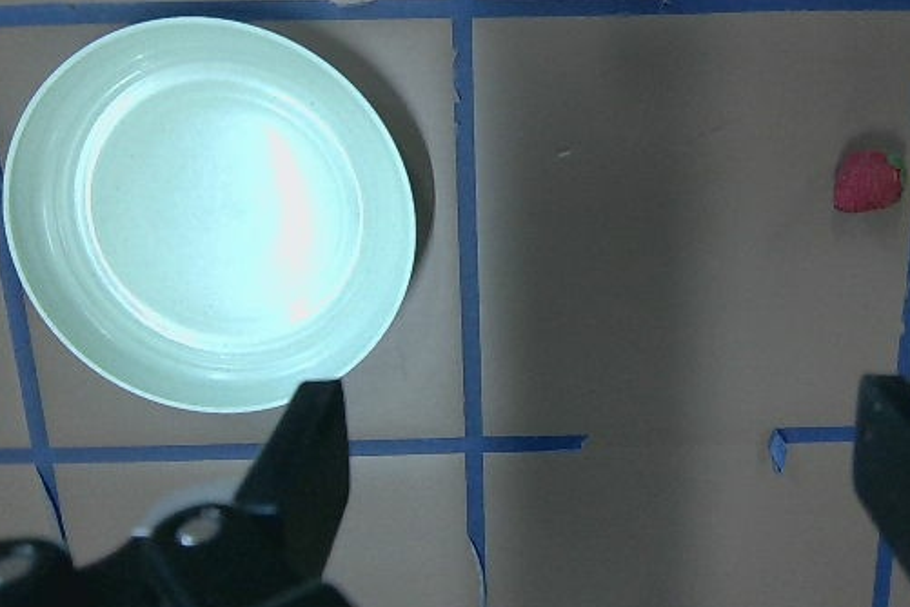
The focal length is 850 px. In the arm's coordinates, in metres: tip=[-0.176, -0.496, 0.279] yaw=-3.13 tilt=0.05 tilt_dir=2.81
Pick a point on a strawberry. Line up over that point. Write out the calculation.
Strawberry: at (867, 177)
Where the gripper would land: (548, 148)
Offset right in the picture ≈ 0.155 m
Offset up in the picture ≈ -0.013 m
Picture right, in the arm's axes = (cos(yaw), sin(yaw)) = (cos(-3.13), sin(-3.13)) = (-1.000, -0.012)
Picture up, in the arm's axes = (-sin(yaw), cos(yaw)) = (0.012, -1.000)
Move = offset right × picture right + offset up × picture up = 0.155 × (-1.000, -0.012) + (-0.013) × (0.012, -1.000) = (-0.155, 0.011) m
New position = tip + move = (-0.176, -0.496) + (-0.155, 0.011) = (-0.331, -0.485) m
Distance to move = √((-0.155)² + 0.011²) = 0.155 m
Already lined up (within 0.02 m)? 0.155 ≥ 0.02, so no
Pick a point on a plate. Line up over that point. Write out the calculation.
Plate: at (207, 211)
Where the gripper would land: (548, 148)
Offset right in the picture ≈ -0.175 m
Offset up in the picture ≈ -0.029 m
Picture right, in the arm's axes = (cos(yaw), sin(yaw)) = (cos(-3.13), sin(-3.13)) = (-1.000, -0.012)
Picture up, in the arm's axes = (-sin(yaw), cos(yaw)) = (0.012, -1.000)
Move = offset right × picture right + offset up × picture up = -0.175 × (-1.000, -0.012) + (-0.029) × (0.012, -1.000) = (0.175, 0.031) m
New position = tip + move = (-0.176, -0.496) + (0.175, 0.031) = (-0.001, -0.465) m
Distance to move = √(0.175² + 0.031²) = 0.178 m
Already lined up (within 0.02 m)? 0.178 ≥ 0.02, so no
